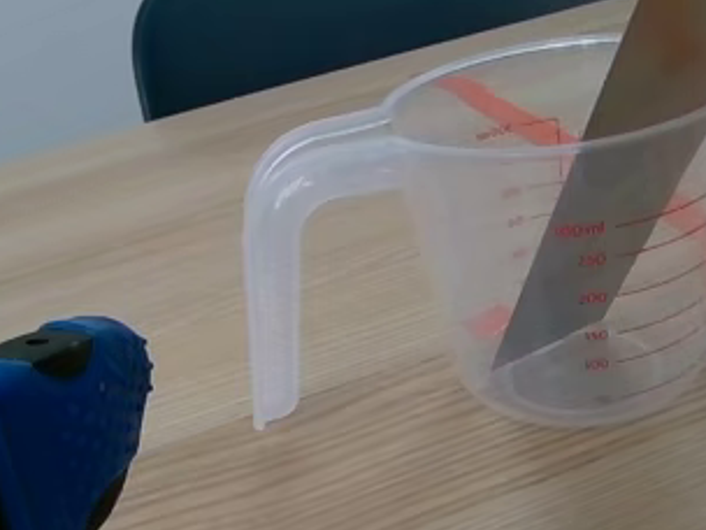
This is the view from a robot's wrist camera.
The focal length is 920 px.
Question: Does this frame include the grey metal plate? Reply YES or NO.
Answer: YES

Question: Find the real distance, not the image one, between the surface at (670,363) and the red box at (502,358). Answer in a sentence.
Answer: This image doesn't seem to have a red box in it.

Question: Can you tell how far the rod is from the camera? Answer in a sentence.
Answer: I'd need a view that shows the rod, and this one doesn't.

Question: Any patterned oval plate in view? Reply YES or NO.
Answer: NO

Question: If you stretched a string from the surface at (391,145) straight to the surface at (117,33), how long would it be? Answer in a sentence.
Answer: The segment joining the surface at (391,145) and the surface at (117,33) has a length of 128.4 cm.

